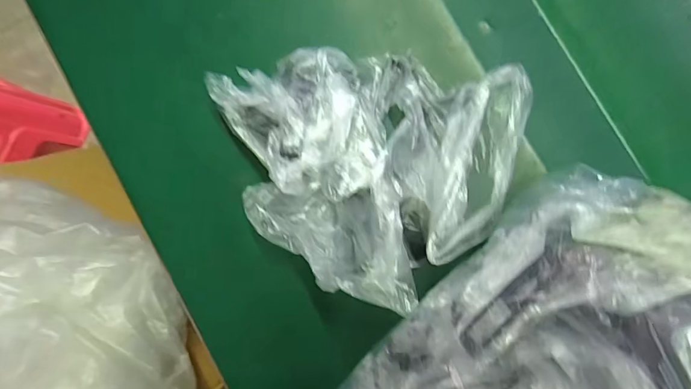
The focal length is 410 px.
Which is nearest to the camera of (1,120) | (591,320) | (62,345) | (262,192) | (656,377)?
(656,377)

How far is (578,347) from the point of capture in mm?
141

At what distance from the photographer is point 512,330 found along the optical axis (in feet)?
0.528

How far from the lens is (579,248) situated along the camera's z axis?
0.523 ft

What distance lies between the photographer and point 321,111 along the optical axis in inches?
9.40

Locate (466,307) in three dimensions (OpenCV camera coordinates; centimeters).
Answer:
(5.4, 5.0, 18.1)

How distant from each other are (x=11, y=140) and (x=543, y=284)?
3.431 ft

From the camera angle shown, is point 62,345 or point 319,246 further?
point 62,345

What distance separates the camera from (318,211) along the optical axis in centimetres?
24.9

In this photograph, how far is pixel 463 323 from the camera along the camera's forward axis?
0.583 ft

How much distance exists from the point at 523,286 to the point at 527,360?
0.092ft

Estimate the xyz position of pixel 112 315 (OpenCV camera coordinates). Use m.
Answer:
(-0.287, 0.150, 0.501)

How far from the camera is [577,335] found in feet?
0.472

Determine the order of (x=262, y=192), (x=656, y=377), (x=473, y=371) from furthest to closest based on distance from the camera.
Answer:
(x=262, y=192) → (x=473, y=371) → (x=656, y=377)

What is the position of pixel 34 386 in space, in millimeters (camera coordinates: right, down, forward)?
(-327, 202, 427)

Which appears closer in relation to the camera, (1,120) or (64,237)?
(64,237)

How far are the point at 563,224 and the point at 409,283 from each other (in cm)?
7.6

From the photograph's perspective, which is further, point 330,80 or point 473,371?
point 330,80

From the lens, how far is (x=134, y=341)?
1.660ft

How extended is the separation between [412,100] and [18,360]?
46.0 centimetres

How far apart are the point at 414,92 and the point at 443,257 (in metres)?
0.100

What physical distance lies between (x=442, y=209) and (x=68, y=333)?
17.78 inches

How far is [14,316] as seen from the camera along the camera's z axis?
16.41 inches
